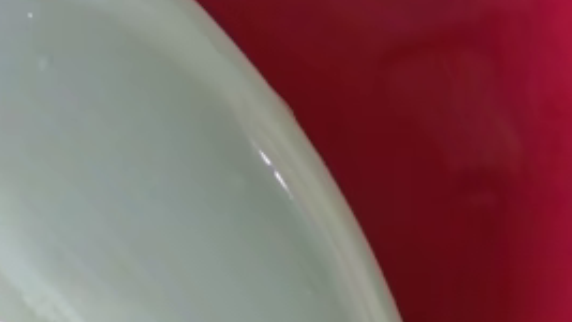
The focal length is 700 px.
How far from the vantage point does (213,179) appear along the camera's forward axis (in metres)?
0.099

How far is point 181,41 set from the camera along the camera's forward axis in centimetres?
9.8

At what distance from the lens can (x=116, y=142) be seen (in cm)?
10.4

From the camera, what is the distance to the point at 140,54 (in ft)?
0.326

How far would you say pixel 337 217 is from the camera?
0.311 feet

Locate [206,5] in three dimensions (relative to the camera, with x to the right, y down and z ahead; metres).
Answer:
(-0.010, -0.021, 0.097)

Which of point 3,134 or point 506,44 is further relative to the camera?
point 3,134

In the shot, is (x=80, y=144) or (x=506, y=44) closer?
(x=506, y=44)

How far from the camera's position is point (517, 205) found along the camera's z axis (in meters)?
0.086

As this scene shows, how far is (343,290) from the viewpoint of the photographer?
0.314ft

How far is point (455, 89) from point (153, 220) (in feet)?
0.154

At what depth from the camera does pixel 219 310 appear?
0.340ft

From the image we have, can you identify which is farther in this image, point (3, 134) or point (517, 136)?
point (3, 134)

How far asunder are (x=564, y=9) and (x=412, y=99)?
0.022 meters

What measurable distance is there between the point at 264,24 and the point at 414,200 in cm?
3.1

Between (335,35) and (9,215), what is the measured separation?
5.7 cm

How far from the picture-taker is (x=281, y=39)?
0.313ft

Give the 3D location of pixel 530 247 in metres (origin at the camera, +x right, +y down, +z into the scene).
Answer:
(0.032, 0.011, 0.086)

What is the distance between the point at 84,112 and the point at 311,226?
0.036 meters

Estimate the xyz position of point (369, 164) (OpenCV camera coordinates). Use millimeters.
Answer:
(11, 0, 93)

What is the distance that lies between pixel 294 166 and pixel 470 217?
0.025 meters
